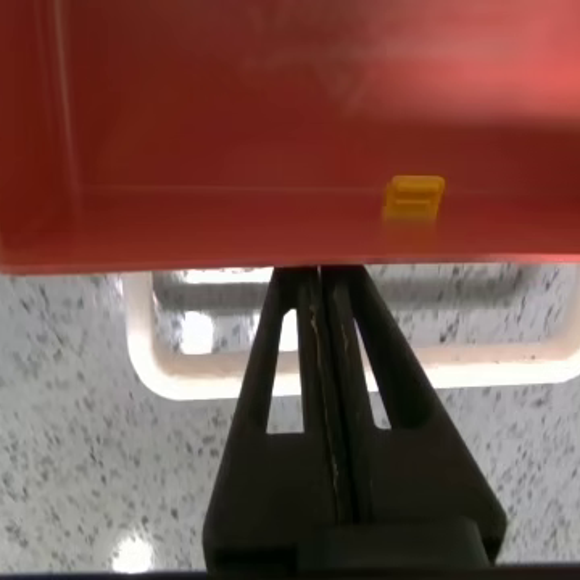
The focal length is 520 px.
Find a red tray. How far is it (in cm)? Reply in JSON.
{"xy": [203, 129], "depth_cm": 15.5}
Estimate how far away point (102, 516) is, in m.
0.208
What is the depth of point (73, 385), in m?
0.185
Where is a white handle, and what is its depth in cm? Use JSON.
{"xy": [189, 377], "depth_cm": 18.1}
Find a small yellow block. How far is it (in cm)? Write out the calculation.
Location: (414, 192)
Edge pixels: (385, 198), (442, 198)
Apparent size = 442 - 385 = 57 px
Real size ≈ 1.6 cm
Distance = focal length · real size / apparent size = 520 · 1.6 / 57 = 14.6 cm
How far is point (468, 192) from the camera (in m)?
0.169
